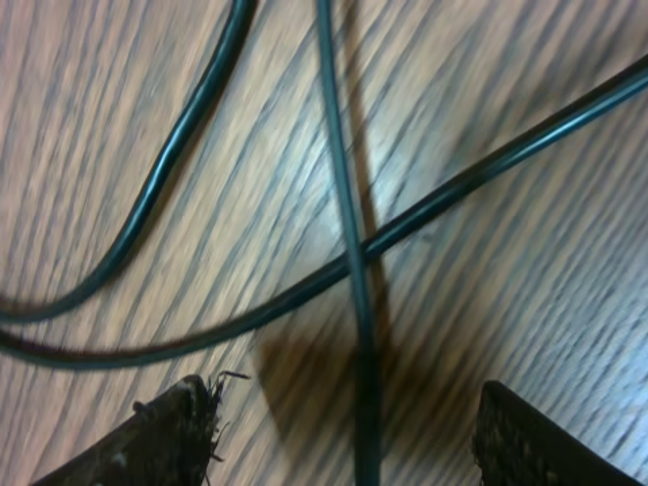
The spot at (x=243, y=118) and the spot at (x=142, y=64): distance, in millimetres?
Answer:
Just about 33 mm.
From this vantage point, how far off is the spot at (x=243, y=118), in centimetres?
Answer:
I'd say 11.2 cm.
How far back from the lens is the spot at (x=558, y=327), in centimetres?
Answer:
Depth: 9.7 cm.
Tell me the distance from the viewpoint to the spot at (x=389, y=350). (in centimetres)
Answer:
It's 10.9 cm away.
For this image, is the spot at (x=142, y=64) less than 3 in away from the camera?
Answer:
No
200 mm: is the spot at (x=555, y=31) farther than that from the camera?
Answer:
No
